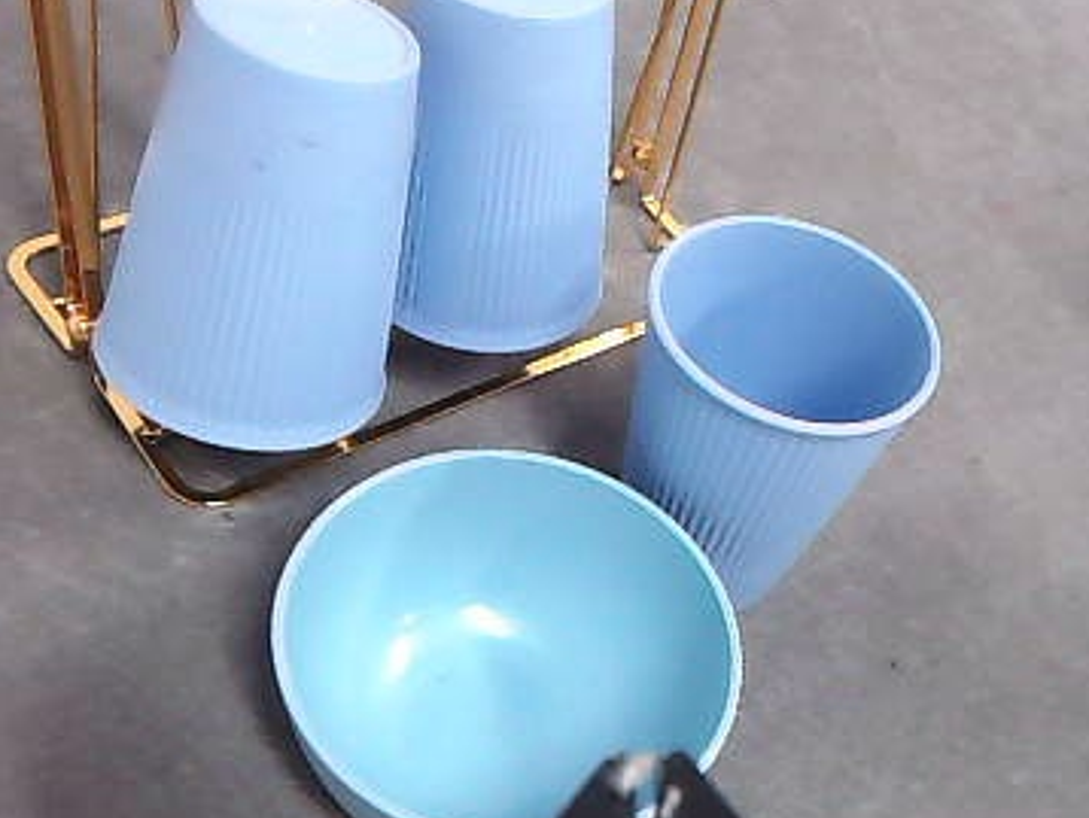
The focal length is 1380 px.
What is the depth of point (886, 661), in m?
0.45
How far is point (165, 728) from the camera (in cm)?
37.6
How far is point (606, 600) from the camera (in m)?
0.40
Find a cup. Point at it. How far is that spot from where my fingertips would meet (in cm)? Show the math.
Where the fingertips would meet: at (657, 801), depth: about 12.3 cm
Cup: at (247, 314), depth: about 36.0 cm
Forward = object depth - fingertip depth = 36.0 - 12.3 = 23.7 cm
Right of the fingertips: about -10.5 cm
Down from the fingertips: about -7.0 cm
Straight-line distance = sqrt(forward^2 + right^2 + down^2) = sqrt(23.7^2 + (-10.5)^2 + (-7.0)^2) = 26.9 cm
